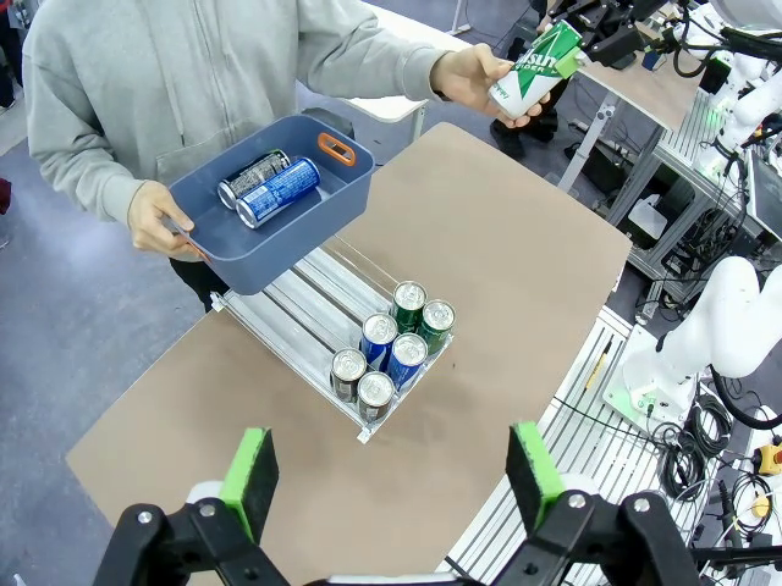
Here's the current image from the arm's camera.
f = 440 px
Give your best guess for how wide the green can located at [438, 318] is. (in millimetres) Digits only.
47
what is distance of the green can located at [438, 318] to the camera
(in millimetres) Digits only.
664
